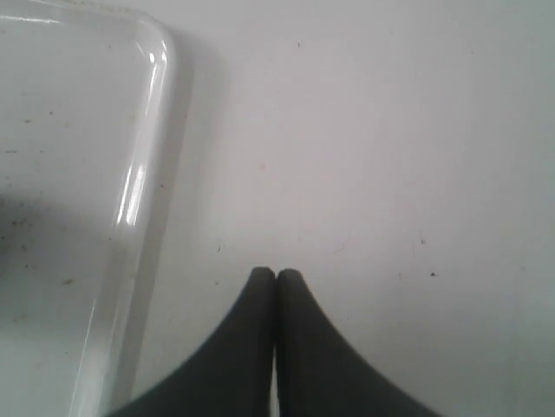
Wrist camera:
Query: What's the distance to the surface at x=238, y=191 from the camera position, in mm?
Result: 238
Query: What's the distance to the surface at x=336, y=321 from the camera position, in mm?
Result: 230
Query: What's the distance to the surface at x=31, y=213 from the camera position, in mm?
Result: 223
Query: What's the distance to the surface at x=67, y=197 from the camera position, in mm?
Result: 226
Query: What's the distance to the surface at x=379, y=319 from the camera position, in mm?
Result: 233
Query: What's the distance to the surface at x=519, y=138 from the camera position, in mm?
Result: 264
